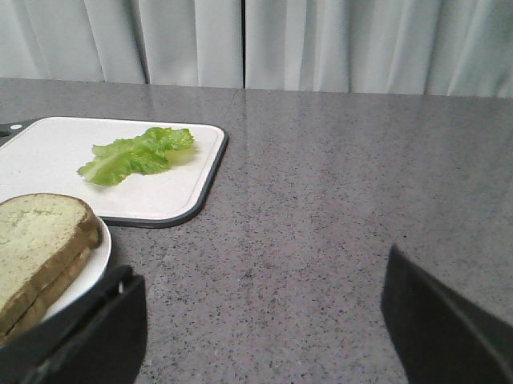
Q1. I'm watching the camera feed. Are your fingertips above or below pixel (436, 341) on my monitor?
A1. Above

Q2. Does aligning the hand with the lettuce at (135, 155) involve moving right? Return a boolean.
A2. False

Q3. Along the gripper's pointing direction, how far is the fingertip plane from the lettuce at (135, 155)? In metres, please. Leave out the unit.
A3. 0.386

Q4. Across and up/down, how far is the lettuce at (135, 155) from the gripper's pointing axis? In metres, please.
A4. 0.157 left, 0.074 down

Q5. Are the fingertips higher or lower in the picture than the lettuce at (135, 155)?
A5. Lower

